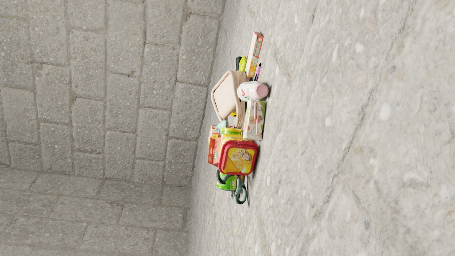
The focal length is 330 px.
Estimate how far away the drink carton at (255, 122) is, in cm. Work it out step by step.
Edges: (257, 100), (252, 139)
Real size parallel to the image plane ≈ 12.2 cm
Size in the image = √((257 - 252)² + (139 - 100)²) = 39 px
Distance from the camera = focal length × real size / size in the image = 330 × 12.2 / 39 = 103.2 cm
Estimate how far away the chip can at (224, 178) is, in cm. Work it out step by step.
Edges: (234, 128), (229, 190)
Real size parallel to the image plane ≈ 22.0 cm
Size in the image = √((234 - 229)² + (190 - 128)²) = 62 px
Distance from the camera = focal length × real size / size in the image = 330 × 22.0 / 62 = 117.1 cm
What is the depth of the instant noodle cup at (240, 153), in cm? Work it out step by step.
Edges: (219, 155), (257, 155)
Real size parallel to the image plane ≈ 12.1 cm
Size in the image = 257 - 219 = 38 px
Distance from the camera = focal length × real size / size in the image = 330 × 12.1 / 38 = 105.1 cm
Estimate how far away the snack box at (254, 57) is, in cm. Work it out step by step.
Edges: (259, 32), (248, 77)
Real size parallel to the image plane ≈ 17.3 cm
Size in the image = √((259 - 248)² + (77 - 32)²) = 46 px
Distance from the camera = focal length × real size / size in the image = 330 × 17.3 / 46 = 124.1 cm
